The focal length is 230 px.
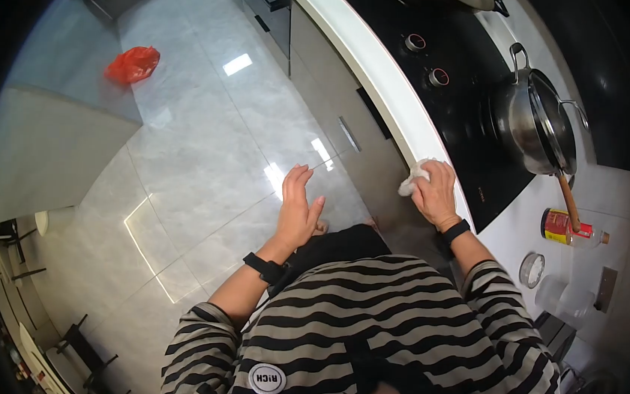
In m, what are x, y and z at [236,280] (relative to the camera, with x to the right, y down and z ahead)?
(-0.129, 0.131, 0.339)

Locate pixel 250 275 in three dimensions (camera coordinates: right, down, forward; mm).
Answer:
(-106, 124, 347)

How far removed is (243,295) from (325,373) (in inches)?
8.03

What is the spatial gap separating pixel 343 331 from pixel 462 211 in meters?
0.416

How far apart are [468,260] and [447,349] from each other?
0.239 m

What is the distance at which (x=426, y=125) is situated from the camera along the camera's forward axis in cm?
43.4

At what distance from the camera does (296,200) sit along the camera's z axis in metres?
0.387

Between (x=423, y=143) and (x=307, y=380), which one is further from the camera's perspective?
(x=423, y=143)

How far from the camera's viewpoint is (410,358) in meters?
0.153

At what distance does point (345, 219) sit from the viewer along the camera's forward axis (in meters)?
1.250

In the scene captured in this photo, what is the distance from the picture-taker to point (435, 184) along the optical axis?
1.335 feet

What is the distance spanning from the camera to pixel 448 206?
16.06 inches

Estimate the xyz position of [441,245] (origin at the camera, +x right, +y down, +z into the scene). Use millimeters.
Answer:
(265, 97, 424)

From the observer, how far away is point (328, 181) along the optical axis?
1.223 metres

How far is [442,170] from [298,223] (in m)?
0.293

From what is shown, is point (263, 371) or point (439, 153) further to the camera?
point (439, 153)

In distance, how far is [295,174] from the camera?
0.404 m

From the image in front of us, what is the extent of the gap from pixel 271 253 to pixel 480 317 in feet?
1.102

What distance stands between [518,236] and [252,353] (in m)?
0.748

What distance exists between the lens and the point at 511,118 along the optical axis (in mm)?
347
